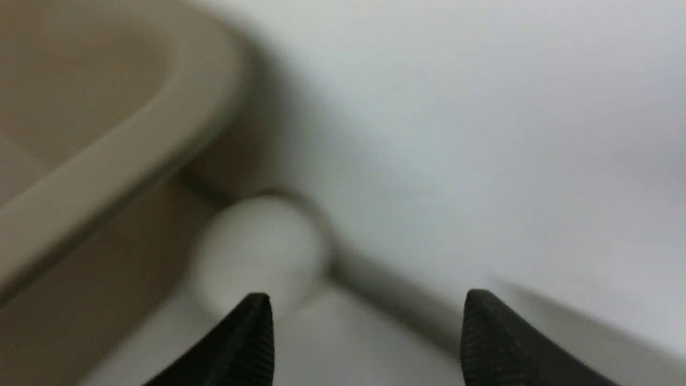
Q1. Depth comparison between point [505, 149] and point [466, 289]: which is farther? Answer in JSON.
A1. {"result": "point [466, 289]"}

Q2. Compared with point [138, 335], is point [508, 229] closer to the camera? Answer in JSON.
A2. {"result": true}

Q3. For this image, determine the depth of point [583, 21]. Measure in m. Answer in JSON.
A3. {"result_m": 0.080}

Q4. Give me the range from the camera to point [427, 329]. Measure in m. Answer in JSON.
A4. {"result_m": 0.167}

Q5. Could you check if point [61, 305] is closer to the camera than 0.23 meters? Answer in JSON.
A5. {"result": true}

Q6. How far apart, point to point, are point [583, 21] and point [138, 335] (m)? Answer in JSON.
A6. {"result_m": 0.151}

